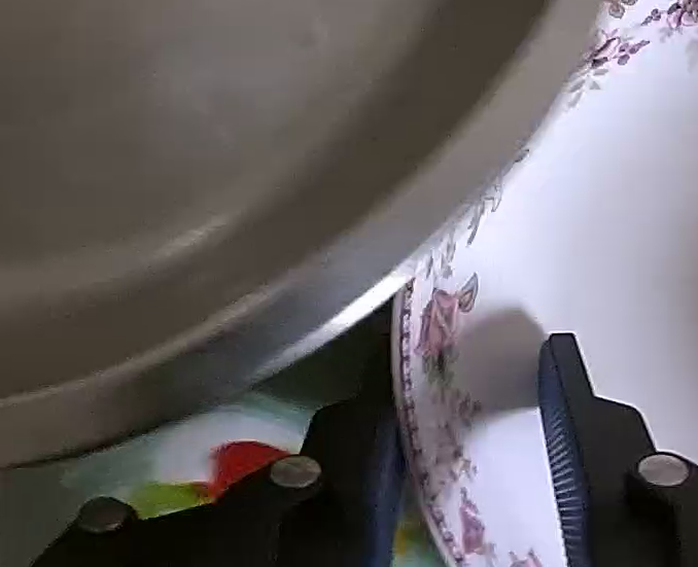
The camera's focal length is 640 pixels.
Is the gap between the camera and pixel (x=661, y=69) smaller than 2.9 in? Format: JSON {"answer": false}
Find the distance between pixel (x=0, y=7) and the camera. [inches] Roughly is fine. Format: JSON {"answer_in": 4}
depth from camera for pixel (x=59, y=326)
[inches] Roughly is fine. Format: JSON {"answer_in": 4}
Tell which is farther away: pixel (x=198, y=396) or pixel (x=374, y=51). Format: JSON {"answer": "pixel (x=374, y=51)"}
